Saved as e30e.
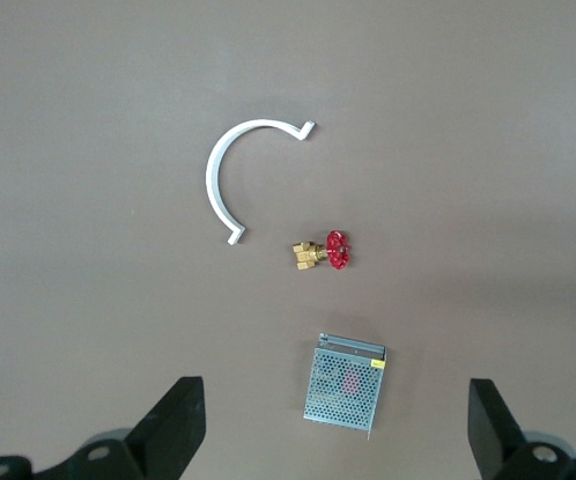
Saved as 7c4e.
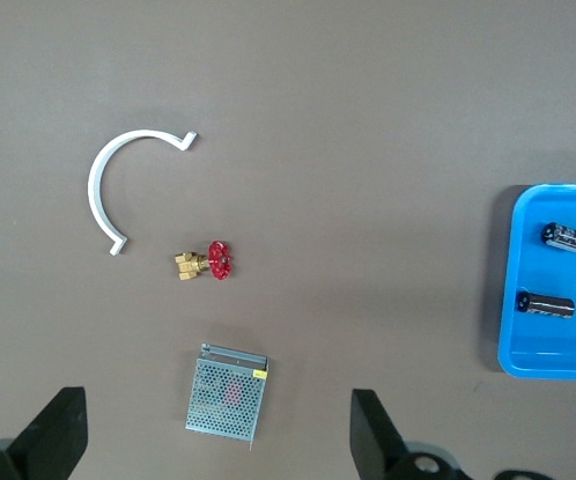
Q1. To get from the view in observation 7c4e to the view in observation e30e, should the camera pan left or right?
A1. Left.

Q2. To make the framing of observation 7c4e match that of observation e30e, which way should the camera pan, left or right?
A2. Left.

